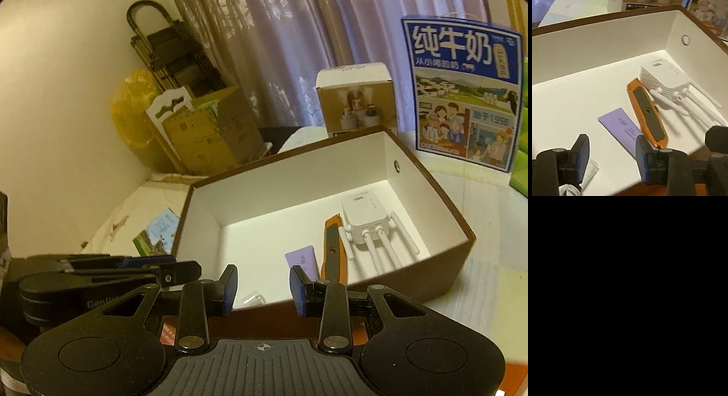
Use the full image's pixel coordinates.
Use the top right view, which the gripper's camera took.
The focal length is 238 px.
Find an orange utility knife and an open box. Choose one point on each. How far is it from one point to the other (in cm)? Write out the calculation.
Orange utility knife: at (646, 116), depth ≈ 36.4 cm
Open box: at (588, 29), depth ≈ 36.5 cm
Gap across the image ≈ 16.2 cm
Depth gap = 36.5 - 36.4 = 0.1 cm
Total distance = sqrt(gap across the image^2 + depth gap^2) = sqrt(16.2^2 + 0.1^2) = 16.2 cm
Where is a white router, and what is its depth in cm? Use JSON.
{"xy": [667, 80], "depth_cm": 38.3}
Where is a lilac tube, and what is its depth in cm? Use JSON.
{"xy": [620, 128], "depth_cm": 35.9}
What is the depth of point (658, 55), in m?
0.494
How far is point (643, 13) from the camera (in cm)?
40.1
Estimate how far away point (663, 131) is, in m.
0.352
